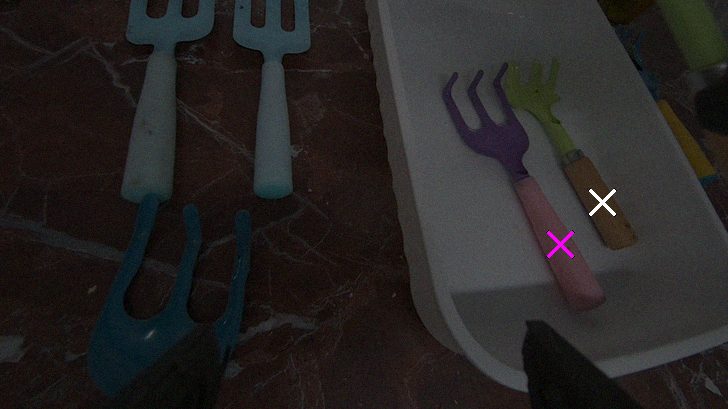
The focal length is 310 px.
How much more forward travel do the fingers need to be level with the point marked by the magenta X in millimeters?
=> 130 millimeters.
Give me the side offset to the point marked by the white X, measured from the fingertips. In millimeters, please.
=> Roughly 208 millimeters to the right.
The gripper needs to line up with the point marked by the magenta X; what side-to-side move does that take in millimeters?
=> Around 150 millimeters to the right.
